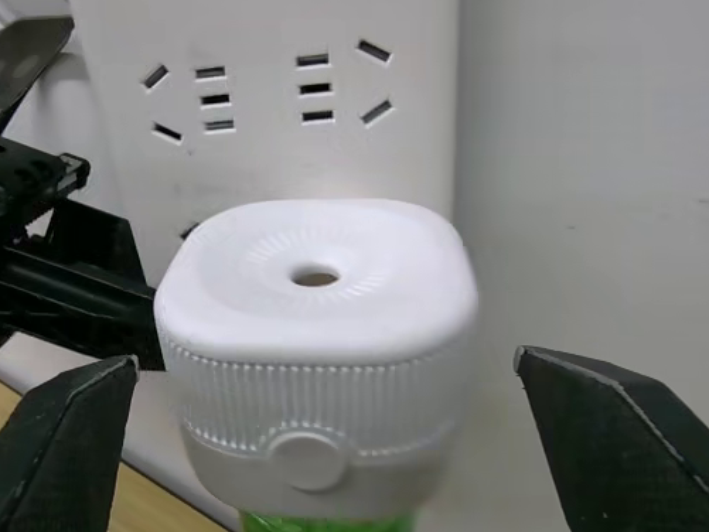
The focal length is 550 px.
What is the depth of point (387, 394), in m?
0.08
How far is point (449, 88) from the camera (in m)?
0.12
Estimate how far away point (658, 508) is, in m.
0.07
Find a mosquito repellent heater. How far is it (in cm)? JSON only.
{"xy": [317, 357], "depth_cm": 8.2}
